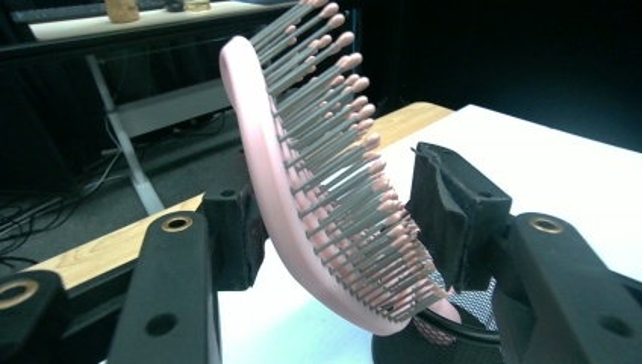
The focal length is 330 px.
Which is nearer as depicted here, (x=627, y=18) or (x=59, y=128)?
(x=627, y=18)

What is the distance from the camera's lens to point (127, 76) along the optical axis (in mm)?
1424

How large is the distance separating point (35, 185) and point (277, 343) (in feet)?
5.047

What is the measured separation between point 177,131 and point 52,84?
2.105ft

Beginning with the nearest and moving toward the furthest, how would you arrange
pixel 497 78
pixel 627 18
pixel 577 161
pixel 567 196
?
pixel 567 196 → pixel 577 161 → pixel 627 18 → pixel 497 78

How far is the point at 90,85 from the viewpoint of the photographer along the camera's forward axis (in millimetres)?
1529

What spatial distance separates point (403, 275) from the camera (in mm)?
93

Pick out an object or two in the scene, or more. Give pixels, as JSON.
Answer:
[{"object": "hairbrush", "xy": [317, 175]}]

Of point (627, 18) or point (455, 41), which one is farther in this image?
point (455, 41)

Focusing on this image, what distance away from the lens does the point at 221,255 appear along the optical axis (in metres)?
0.081

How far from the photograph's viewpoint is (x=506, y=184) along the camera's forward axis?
372 mm

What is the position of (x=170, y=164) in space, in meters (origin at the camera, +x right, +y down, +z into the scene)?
(-0.798, -0.094, 1.739)

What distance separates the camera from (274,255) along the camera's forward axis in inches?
11.77

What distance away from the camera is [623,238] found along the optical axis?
298mm

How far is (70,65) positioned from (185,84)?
0.484m

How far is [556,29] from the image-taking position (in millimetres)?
867

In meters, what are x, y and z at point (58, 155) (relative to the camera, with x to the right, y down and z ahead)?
(-0.995, -0.102, 1.235)

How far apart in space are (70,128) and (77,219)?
1.456 feet
